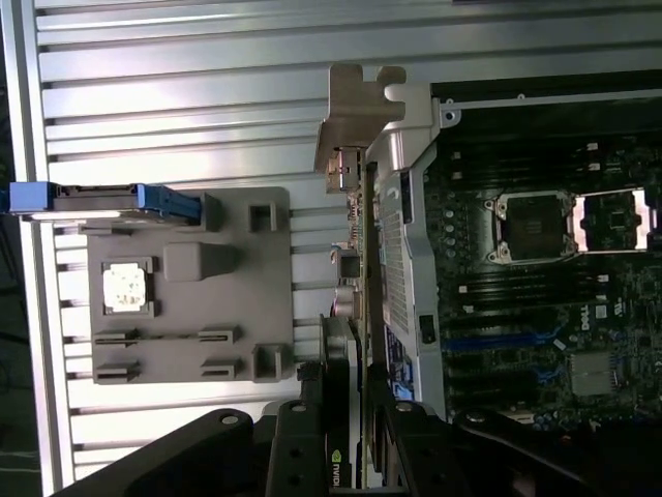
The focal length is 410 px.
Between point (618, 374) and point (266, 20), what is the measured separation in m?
0.541

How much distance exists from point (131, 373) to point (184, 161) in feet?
0.768

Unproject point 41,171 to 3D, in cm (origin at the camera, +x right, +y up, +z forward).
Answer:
(-31.8, 9.1, 44.5)

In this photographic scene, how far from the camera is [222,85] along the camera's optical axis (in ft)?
1.460

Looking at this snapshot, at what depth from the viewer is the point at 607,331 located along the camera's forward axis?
0.431 metres

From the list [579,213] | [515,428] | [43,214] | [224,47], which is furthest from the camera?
[224,47]

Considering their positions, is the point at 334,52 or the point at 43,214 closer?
the point at 43,214

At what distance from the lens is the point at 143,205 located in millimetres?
280

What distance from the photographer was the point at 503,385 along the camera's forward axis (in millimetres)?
431

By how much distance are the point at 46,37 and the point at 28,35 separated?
0.019 metres

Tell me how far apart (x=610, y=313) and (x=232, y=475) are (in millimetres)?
466

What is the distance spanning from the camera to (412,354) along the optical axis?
297 millimetres

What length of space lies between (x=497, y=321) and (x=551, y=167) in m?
0.173

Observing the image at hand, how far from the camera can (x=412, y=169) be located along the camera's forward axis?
0.292 metres

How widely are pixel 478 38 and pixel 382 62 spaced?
110 millimetres

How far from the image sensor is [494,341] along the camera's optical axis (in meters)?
0.429

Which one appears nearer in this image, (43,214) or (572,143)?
(43,214)

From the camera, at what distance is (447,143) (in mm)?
414

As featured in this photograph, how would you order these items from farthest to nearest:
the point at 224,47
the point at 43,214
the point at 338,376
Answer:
the point at 224,47 > the point at 43,214 > the point at 338,376

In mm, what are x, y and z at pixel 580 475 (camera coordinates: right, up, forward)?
(49, -43, 78)

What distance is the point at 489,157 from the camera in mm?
424

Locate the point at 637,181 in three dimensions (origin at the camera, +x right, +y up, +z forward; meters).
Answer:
(0.327, 0.076, 0.428)

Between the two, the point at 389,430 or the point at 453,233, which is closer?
the point at 389,430
